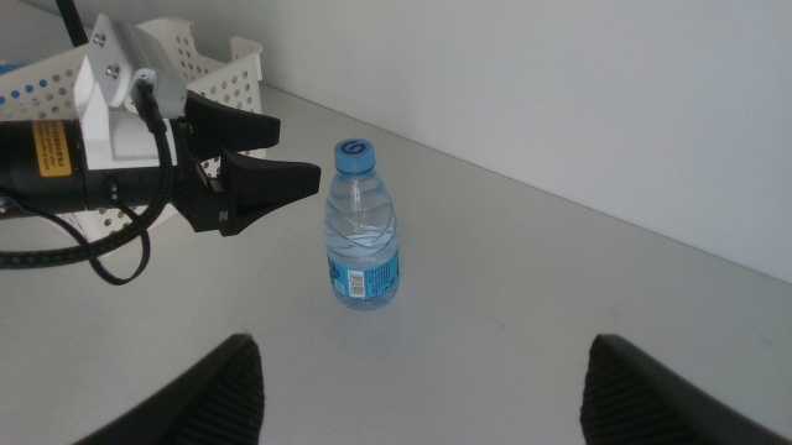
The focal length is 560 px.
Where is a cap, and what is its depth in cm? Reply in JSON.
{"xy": [355, 161], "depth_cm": 43.2}
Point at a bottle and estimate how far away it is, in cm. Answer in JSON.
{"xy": [361, 230], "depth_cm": 46.1}
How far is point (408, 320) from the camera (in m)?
0.518
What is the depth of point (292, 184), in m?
0.370
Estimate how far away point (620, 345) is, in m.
0.108
